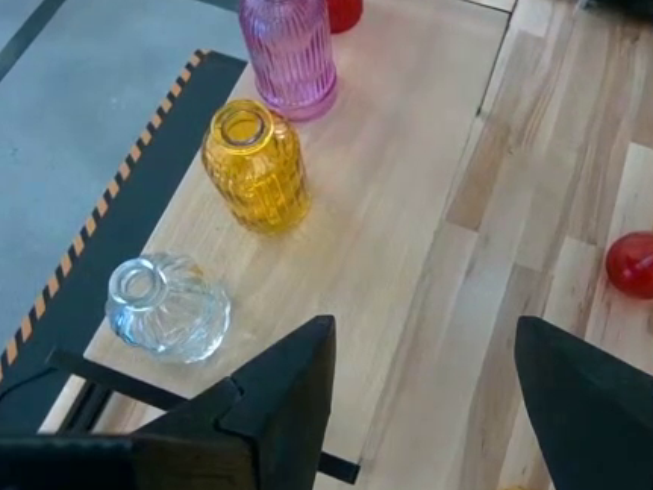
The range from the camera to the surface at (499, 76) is 58cm.
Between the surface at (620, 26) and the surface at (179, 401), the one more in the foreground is the surface at (179, 401).
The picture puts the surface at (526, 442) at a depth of 43cm.
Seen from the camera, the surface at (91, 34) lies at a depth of 178cm.
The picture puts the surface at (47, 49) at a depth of 177cm.
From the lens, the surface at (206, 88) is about 162cm away.
